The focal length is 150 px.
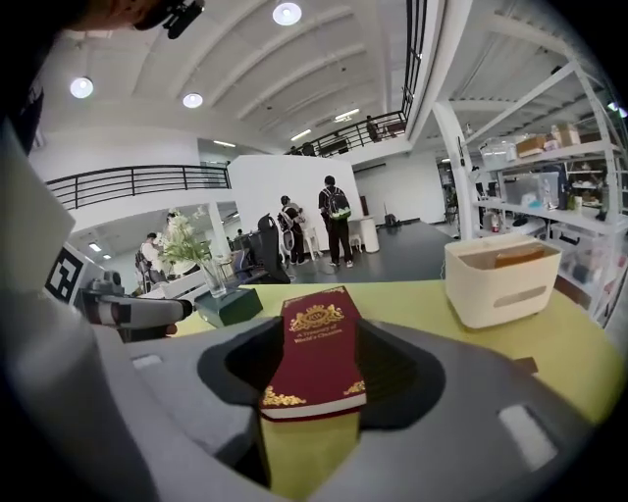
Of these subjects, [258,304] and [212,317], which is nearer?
[212,317]

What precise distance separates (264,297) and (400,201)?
573.2 centimetres

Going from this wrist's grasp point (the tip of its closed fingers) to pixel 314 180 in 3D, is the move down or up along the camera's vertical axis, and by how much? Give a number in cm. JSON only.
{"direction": "up", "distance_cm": 161.9}

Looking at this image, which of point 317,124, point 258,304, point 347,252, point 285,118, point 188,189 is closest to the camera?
point 258,304

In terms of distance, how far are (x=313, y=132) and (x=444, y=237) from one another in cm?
762.3

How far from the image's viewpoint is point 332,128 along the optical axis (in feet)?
20.631

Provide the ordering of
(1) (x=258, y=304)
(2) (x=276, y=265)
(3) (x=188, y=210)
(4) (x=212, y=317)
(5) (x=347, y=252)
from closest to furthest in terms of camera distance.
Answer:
(4) (x=212, y=317)
(1) (x=258, y=304)
(2) (x=276, y=265)
(5) (x=347, y=252)
(3) (x=188, y=210)

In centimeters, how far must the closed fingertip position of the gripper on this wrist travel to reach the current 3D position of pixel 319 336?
15.4

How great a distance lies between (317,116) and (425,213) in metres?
6.533

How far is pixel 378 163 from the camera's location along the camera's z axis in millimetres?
4612

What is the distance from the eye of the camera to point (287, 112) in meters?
5.064

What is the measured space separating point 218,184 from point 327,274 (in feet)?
16.229

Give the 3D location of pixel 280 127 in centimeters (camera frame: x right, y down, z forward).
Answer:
(-182.1, -583.1, 597.5)

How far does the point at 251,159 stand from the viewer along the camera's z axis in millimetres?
3766

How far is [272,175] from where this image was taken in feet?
12.068

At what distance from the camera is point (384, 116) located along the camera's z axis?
3.414m

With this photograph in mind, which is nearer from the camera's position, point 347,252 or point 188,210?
point 347,252

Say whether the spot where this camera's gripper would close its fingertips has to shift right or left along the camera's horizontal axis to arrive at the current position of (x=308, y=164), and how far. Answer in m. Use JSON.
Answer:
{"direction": "left", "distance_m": 0.204}

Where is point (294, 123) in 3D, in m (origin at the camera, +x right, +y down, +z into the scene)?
(-1.101, -6.049, 5.927)

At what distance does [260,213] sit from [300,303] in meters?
4.351

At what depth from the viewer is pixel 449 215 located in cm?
419.6

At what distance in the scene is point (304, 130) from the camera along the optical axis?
6411 millimetres

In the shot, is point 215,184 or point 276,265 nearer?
point 276,265

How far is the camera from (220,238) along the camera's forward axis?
4.054 m

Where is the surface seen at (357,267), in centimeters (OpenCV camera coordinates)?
(66.5, 32.8, 240.1)

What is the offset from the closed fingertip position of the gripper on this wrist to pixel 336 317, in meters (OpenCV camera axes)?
(0.042, 0.080, 0.160)

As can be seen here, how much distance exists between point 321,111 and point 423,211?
20.623 feet
